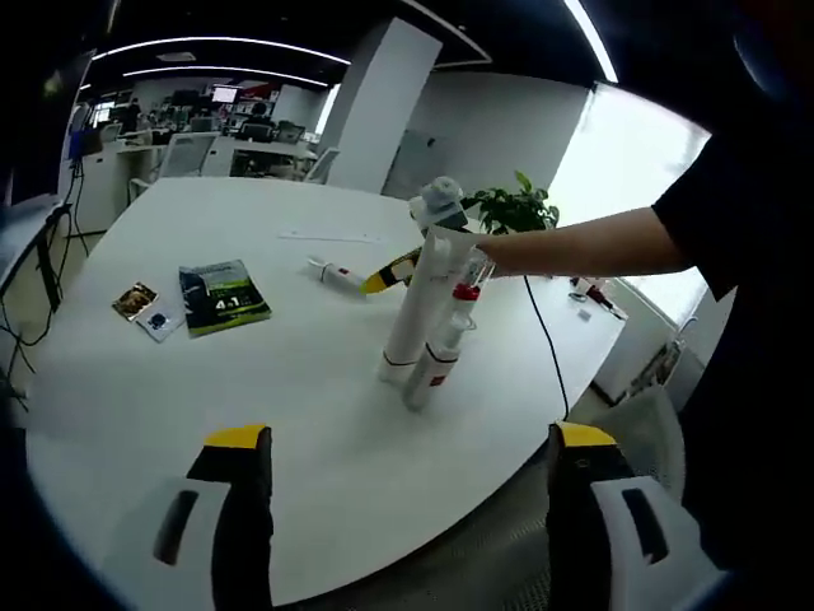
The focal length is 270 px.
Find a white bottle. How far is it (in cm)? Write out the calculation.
Position in the image: (441, 349)
Edges: (423, 352), (450, 369)
Size in the image = sqrt((450 - 423)^2 + (369 - 352)^2) = 32 px
Physical size: about 3.1 cm
Depth = focal length * physical size / size in the image = 270 * 3.1 / 32 = 26.2 cm
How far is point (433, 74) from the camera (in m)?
3.033
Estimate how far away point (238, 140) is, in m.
1.996
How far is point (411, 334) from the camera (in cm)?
27.3
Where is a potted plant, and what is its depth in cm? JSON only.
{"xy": [506, 213], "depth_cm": 97.3}
